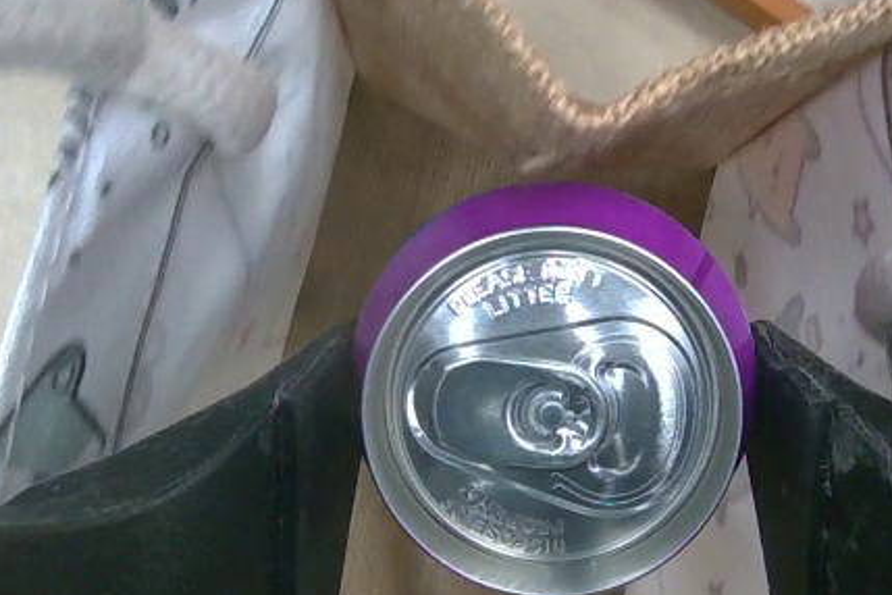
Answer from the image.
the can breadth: 2.3 inches
